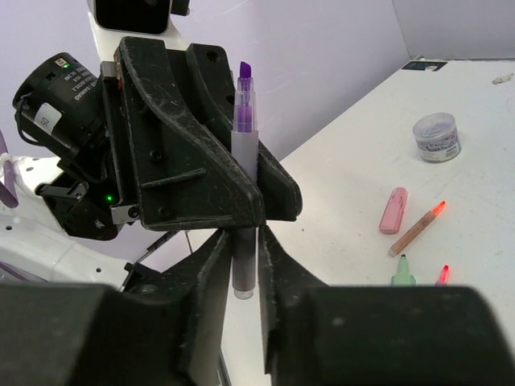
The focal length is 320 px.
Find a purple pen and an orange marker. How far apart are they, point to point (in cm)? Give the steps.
Purple pen: pixel (244, 137), depth ≈ 12.8 cm
Orange marker: pixel (430, 216), depth ≈ 42.0 cm
Offset in the image plane ≈ 24.2 cm
Depth offset = 42.0 - 12.8 = 29.2 cm
Total distance = √(offset in the image plane² + depth offset²) = √(24.2² + 29.2²) = 37.9 cm
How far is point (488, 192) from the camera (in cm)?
40.6
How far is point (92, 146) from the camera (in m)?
0.237
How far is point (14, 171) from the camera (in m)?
0.306
